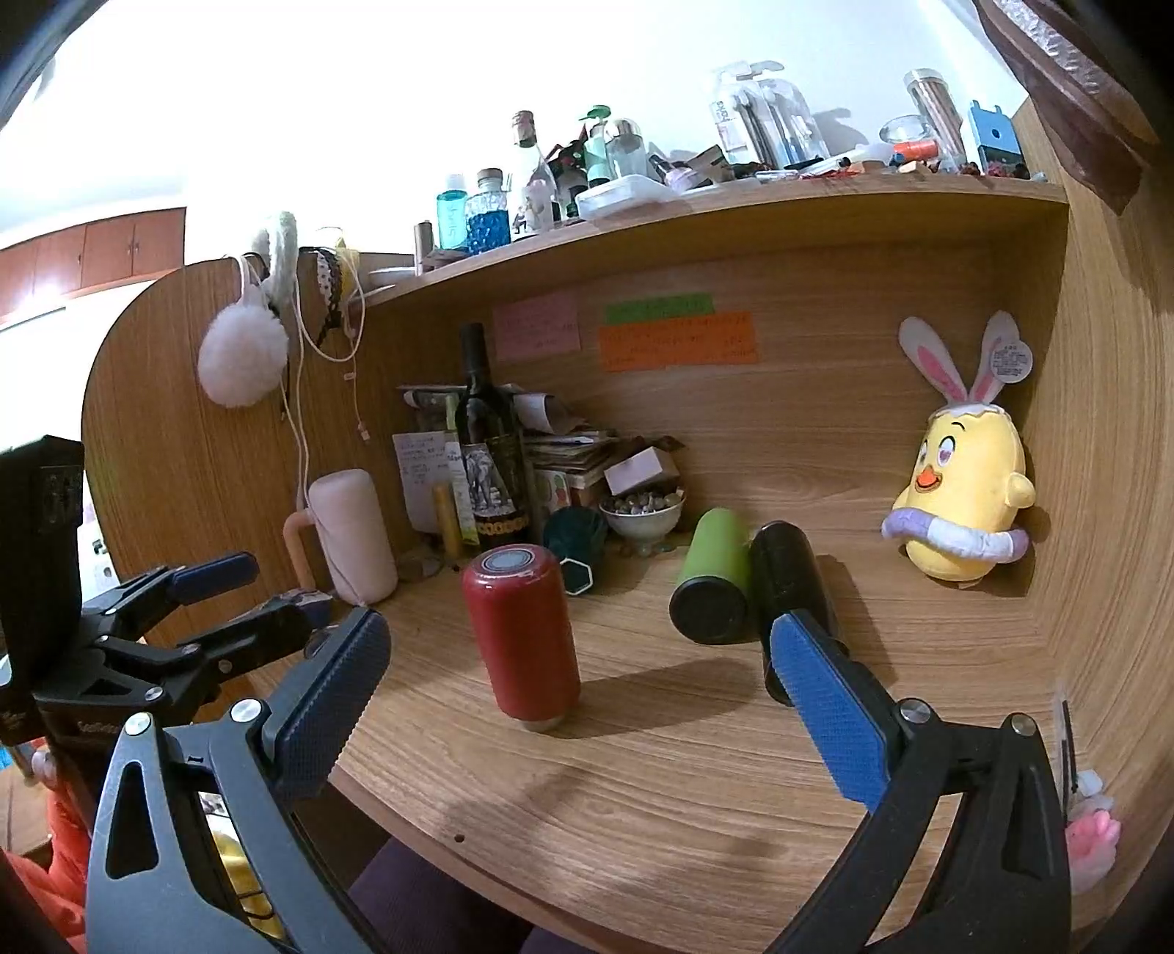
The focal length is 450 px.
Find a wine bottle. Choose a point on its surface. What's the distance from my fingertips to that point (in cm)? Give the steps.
Where the fingertips would meet: pixel (581, 612), depth ≈ 12.9 cm
Wine bottle: pixel (486, 428), depth ≈ 49.7 cm
Forward = object depth - fingertip depth = 49.7 - 12.9 = 36.8 cm
Right of the fingertips ≈ -10.2 cm
Down from the fingertips ≈ -10.2 cm
Straight-line distance = sqrt(forward^2 + right^2 + down^2) = sqrt(36.8^2 + (-10.2)^2 + (-10.2)^2) = 39.5 cm
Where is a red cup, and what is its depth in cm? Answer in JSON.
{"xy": [515, 597], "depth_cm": 24.7}
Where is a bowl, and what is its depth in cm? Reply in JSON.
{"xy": [642, 531], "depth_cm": 53.8}
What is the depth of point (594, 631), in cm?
40.3
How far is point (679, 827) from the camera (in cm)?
19.4
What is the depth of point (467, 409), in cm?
49.9
